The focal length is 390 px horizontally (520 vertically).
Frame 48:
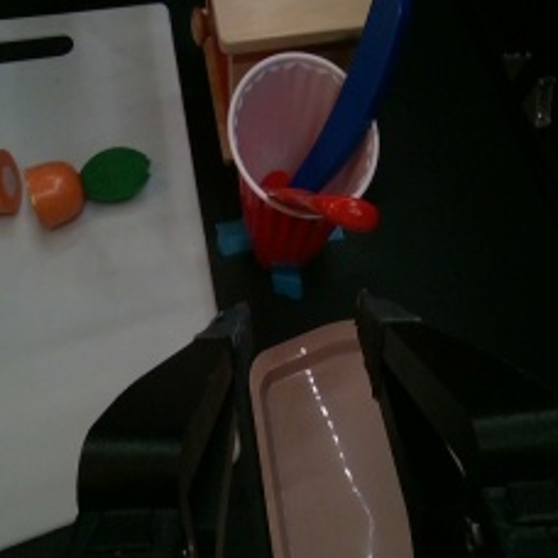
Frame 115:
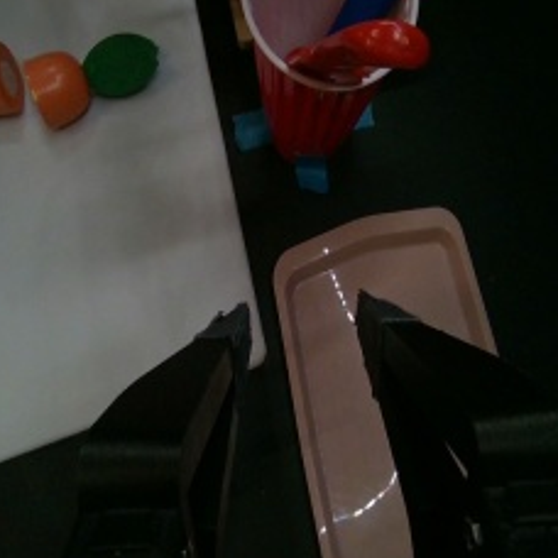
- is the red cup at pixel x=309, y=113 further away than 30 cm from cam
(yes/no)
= No.
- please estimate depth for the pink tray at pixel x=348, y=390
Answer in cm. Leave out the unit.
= 25.6
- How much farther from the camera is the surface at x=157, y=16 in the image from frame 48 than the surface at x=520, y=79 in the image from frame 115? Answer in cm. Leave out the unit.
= 8.4
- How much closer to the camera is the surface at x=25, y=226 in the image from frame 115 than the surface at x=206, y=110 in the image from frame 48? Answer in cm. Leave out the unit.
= 9.2
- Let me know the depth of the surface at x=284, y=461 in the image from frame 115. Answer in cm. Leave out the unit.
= 24.4
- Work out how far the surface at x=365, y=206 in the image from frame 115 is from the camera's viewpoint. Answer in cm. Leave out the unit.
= 28.2
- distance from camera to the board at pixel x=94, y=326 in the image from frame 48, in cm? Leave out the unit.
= 28.6
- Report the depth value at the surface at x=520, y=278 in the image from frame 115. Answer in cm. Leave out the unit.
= 27.4
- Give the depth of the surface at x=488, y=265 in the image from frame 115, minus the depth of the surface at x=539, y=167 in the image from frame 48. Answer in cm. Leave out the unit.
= -11.2
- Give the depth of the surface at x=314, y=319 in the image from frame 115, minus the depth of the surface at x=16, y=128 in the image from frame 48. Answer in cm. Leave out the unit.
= -6.6
